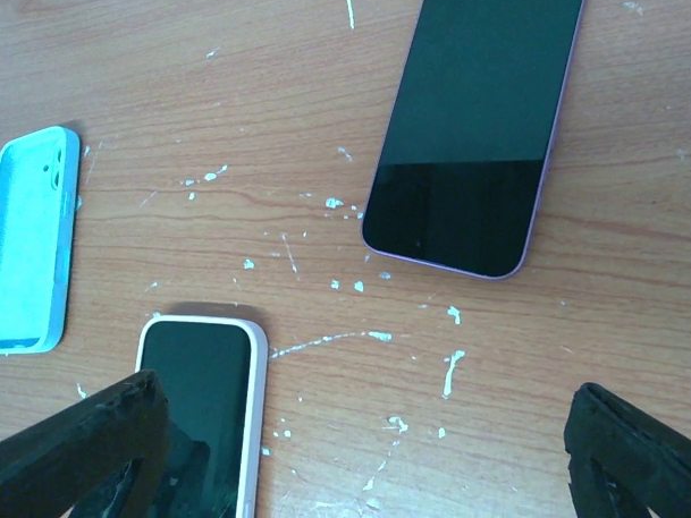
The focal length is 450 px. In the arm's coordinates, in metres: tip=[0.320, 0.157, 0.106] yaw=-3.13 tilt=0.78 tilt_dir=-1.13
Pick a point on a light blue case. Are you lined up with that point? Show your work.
Light blue case: at (39, 161)
Where the gripper would land, going straight down: (460, 367)
Error right in the picture ≈ -0.291 m
Error up in the picture ≈ 0.136 m
Picture right, in the arm's axes = (cos(yaw), sin(yaw)) = (cos(-3.13), sin(-3.13)) = (-1.000, -0.012)
Picture up, in the arm's axes = (-sin(yaw), cos(yaw)) = (0.012, -1.000)
Move = error right × picture right + error up × picture up = -0.291 × (-1.000, -0.012) + 0.136 × (0.012, -1.000) = (0.293, -0.133) m
Goal = tip + move = (0.320, 0.157) + (0.293, -0.133) = (0.613, 0.024) m
Length of the move = √(0.293² + (-0.133)²) = 0.322 m
Lined up (within 0.02 m)? 0.322 ≥ 0.02, so no
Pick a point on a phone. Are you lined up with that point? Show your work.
Phone: at (468, 144)
Where the gripper would land, going straight down: (460, 367)
Error right in the picture ≈ 0.009 m
Error up in the picture ≈ 0.093 m
Picture right, in the arm's axes = (cos(yaw), sin(yaw)) = (cos(-3.13), sin(-3.13)) = (-1.000, -0.012)
Picture up, in the arm's axes = (-sin(yaw), cos(yaw)) = (0.012, -1.000)
Move = error right × picture right + error up × picture up = 0.009 × (-1.000, -0.012) + 0.093 × (0.012, -1.000) = (-0.008, -0.093) m
Goal = tip + move = (0.320, 0.157) + (-0.008, -0.093) = (0.312, 0.064) m
Length of the move = √((-0.008)² + (-0.093)²) = 0.093 m
Lined up (within 0.02 m)? 0.093 ≥ 0.02, so no
